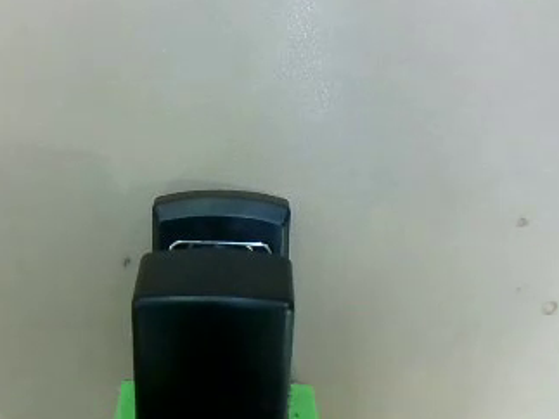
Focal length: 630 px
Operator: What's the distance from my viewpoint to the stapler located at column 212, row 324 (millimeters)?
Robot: The camera sees the stapler located at column 212, row 324 at a depth of 109 mm.
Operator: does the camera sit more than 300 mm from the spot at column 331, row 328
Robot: No
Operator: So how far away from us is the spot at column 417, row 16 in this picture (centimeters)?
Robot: Along the camera's viewing axis, the spot at column 417, row 16 is 14.8 cm out.
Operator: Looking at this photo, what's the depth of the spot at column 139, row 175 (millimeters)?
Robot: From the lens, the spot at column 139, row 175 is about 149 mm away.
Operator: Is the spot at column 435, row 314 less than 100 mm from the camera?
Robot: No
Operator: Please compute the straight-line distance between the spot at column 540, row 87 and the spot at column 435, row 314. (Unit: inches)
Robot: The distance separating the spot at column 540, row 87 and the spot at column 435, row 314 is roughly 2.6 in.
